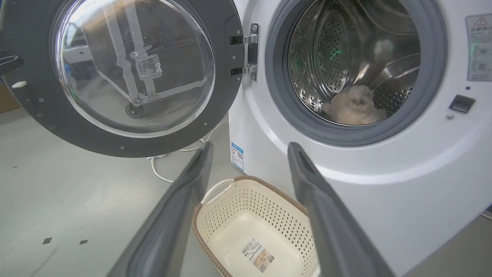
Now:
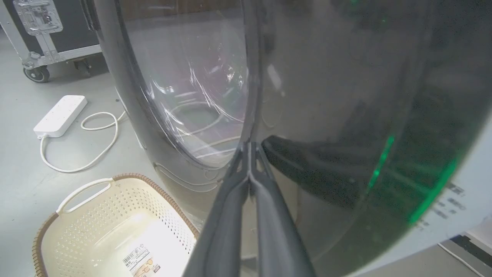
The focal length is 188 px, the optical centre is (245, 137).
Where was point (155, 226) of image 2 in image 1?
[260, 224]
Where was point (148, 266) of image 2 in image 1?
[263, 256]
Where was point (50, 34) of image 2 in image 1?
[153, 79]
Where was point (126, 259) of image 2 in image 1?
[244, 250]
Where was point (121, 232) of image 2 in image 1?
[233, 229]
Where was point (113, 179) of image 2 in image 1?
[234, 180]
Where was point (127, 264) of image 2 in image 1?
[246, 254]
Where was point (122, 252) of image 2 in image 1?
[239, 245]
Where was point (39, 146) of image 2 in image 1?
[150, 164]
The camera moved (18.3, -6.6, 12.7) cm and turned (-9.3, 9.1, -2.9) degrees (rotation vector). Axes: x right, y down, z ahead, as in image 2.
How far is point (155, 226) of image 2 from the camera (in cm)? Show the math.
Same point in image 1: (260, 224)
Lens distortion: small
With the camera's turn undone = (260, 224) rotated by (9.3, -9.1, 2.9) degrees = (227, 189)
Shift in x = 227 - 155 = 72 px
Pixels from centre = 227 - 245 = -18 px
Depth = (focal length * move right - pixels from centre * move ahead) / shift = (188 * 18.3 - (-18) * 12.7) / 72 = (3440.4 - (-228.6)) / 72 = 3669 / 72 = 51.0 cm
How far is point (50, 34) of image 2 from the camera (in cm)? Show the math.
Same point in image 1: (153, 79)
Lens distortion: too large to triangulate
Depth ≈ 72.9 cm
